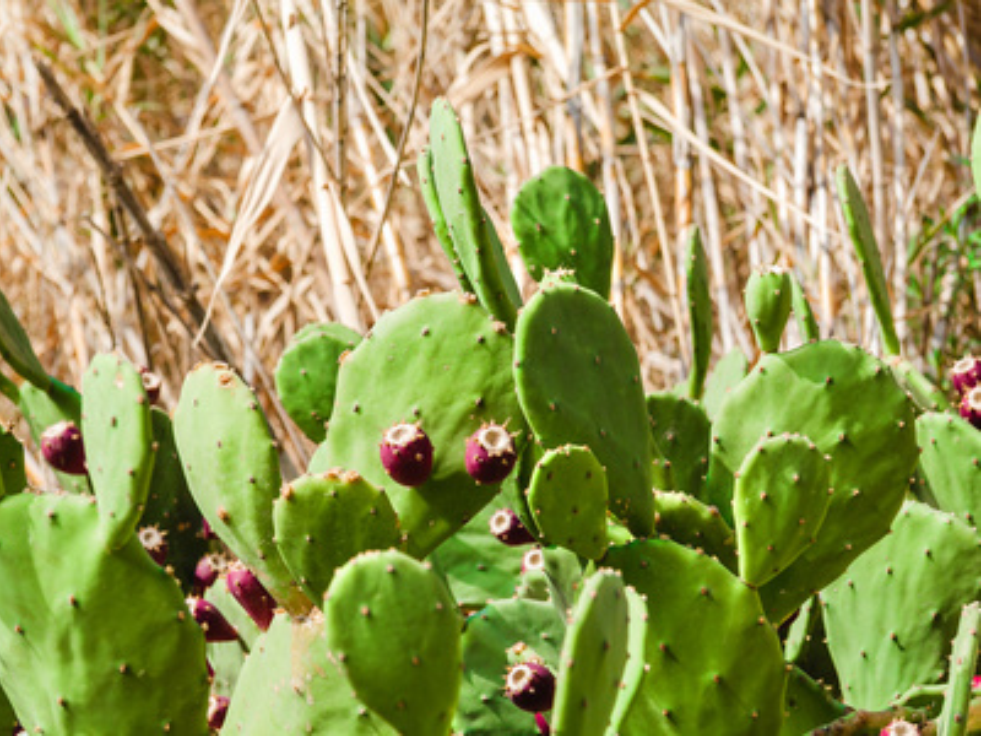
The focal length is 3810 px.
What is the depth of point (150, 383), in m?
3.03
